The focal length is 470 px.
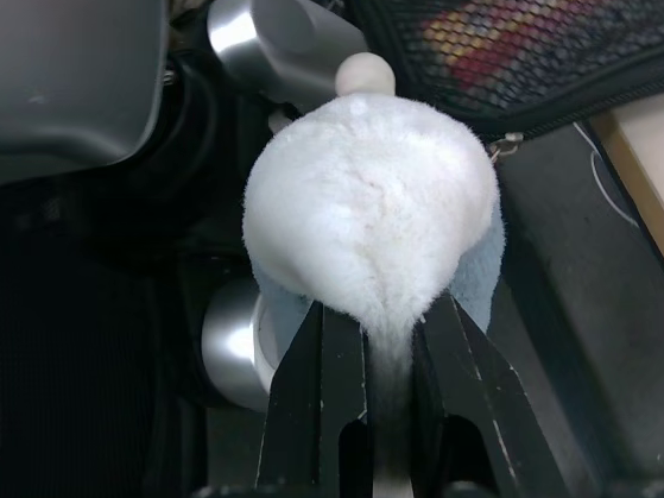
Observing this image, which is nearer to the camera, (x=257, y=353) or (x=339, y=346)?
(x=339, y=346)

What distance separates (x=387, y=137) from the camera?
0.082 meters

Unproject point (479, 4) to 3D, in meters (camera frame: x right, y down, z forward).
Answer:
(0.060, -0.100, 0.189)

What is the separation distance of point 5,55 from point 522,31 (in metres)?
0.175

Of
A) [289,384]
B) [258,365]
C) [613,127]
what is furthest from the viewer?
[258,365]

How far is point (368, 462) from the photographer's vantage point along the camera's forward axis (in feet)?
0.207

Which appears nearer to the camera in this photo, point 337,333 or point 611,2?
point 337,333

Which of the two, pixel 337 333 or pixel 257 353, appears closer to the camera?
pixel 337 333

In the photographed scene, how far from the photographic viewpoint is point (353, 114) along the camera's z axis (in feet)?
0.277

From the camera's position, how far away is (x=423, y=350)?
68mm

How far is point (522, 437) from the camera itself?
0.199 feet

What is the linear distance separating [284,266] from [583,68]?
0.157m

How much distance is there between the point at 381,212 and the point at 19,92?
0.336ft

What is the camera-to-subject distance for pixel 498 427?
2.41 inches

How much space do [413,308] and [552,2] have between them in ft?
0.563

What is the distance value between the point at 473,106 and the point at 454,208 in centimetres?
11.6

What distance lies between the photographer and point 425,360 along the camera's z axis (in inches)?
2.64

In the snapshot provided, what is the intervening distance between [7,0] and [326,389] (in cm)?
12.1

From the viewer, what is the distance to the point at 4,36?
10.9 centimetres

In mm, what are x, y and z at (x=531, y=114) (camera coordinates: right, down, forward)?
(76, -51, 177)

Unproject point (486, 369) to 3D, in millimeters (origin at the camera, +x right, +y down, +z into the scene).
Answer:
(22, 17, 67)

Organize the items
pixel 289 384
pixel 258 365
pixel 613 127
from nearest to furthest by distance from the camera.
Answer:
pixel 289 384, pixel 613 127, pixel 258 365

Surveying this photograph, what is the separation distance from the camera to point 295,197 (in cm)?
7.7
